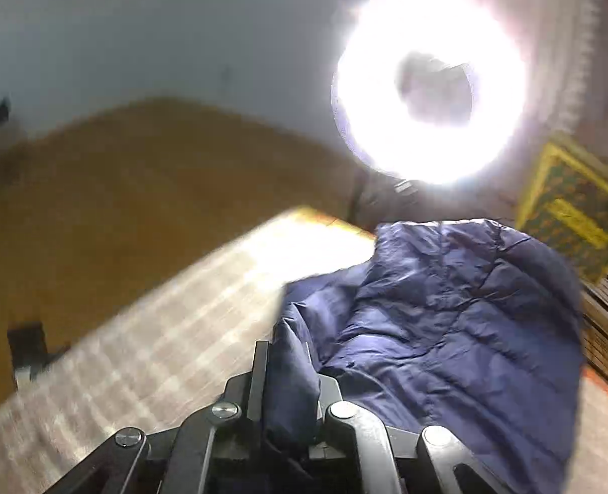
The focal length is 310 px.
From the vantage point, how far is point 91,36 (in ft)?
4.242

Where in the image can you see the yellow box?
(575,216)

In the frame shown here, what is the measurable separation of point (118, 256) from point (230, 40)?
58.83 inches

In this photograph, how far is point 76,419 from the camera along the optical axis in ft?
0.570

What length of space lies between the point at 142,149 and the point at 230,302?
4.332ft

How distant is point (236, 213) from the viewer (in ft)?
3.204

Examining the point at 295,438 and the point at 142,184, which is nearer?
the point at 295,438

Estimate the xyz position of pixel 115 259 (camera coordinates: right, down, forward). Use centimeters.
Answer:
(-51.5, 2.8, 74.7)

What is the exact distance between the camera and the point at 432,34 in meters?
0.327

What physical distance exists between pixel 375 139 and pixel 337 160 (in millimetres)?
1022

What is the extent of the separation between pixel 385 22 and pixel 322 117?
1.191m

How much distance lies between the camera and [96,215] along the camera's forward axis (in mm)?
876

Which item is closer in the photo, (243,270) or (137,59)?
(243,270)

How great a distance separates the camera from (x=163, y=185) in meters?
1.062

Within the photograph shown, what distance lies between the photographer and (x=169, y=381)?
0.223 metres

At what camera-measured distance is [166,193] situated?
1021mm

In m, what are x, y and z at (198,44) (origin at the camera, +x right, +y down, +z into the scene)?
(-0.662, -1.367, 1.679)

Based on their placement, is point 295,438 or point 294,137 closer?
point 295,438
